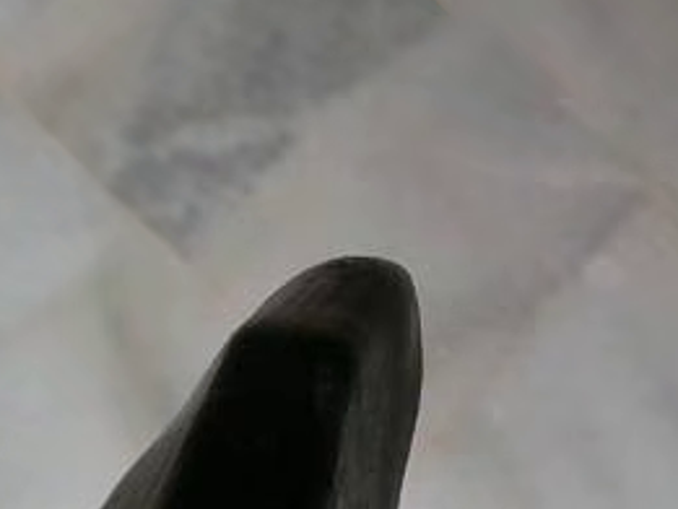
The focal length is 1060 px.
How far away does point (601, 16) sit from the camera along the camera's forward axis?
0.665 metres

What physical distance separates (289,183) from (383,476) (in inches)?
25.58

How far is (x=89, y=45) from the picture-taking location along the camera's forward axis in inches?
32.19

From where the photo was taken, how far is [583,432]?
65.5cm

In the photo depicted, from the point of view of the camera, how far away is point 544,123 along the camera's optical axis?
673mm

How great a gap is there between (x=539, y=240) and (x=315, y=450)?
617 millimetres

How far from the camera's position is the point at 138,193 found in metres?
0.786

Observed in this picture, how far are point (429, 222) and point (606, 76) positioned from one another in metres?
0.148

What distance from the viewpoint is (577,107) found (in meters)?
0.666

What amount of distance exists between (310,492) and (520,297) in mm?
619

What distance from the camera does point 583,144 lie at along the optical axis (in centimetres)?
66.4

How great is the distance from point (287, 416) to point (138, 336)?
2.363ft

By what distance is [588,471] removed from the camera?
65.3 cm

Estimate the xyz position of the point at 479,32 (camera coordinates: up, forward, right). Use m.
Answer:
(0.146, 0.694, 0.091)

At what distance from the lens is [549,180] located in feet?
2.199

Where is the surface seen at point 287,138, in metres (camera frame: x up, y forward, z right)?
(0.078, 0.739, -0.033)

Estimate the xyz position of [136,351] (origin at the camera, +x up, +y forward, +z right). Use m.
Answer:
(-0.067, 0.777, -0.136)

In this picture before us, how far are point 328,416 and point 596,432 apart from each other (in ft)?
2.008
